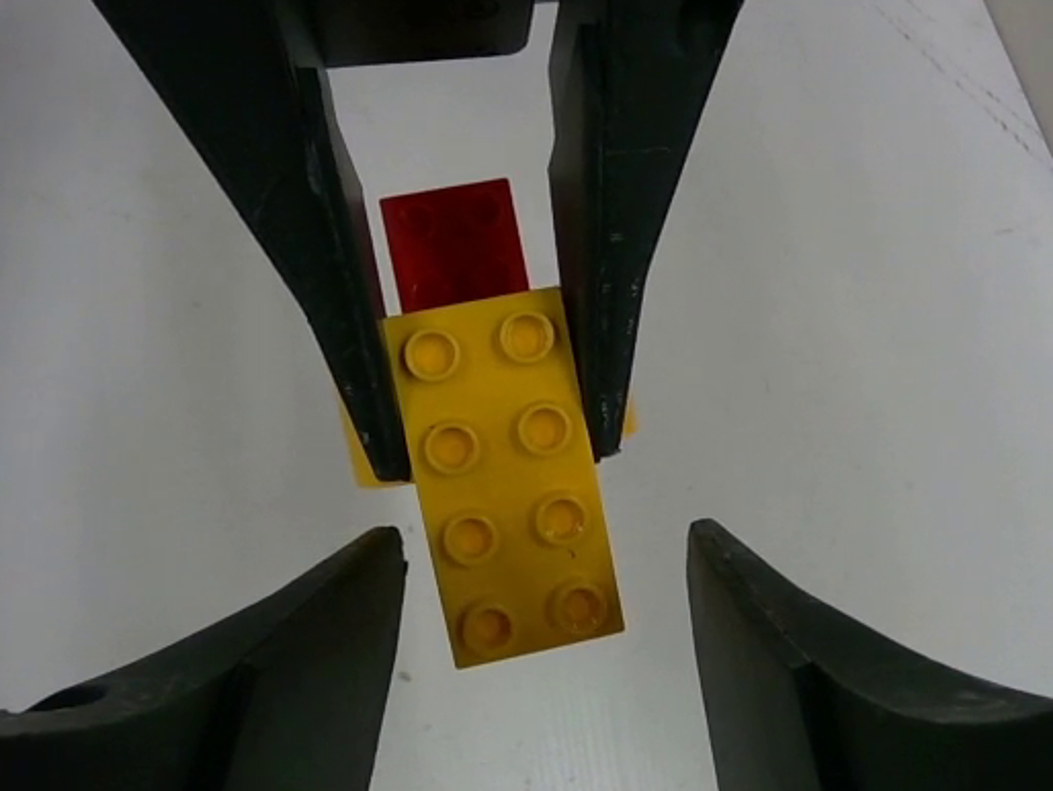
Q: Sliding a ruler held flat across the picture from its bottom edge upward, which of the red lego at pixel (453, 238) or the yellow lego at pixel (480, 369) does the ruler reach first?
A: The yellow lego
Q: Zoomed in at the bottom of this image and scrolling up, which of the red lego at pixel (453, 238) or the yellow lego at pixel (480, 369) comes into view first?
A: The yellow lego
